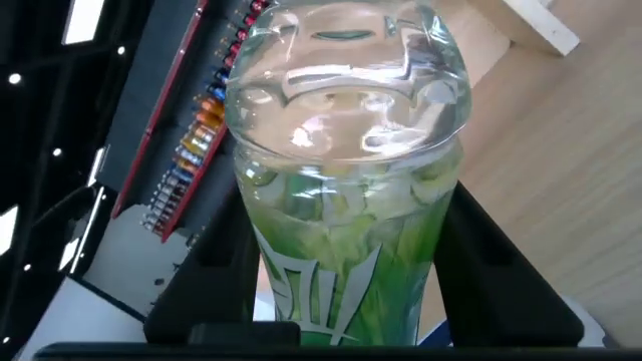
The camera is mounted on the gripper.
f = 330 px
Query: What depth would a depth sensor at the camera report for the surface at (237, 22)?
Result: 1619 mm
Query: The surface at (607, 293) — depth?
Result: 200 mm
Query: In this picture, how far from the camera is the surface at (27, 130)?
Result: 2730 mm
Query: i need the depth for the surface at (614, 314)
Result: 192 mm
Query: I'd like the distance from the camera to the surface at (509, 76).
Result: 393 mm
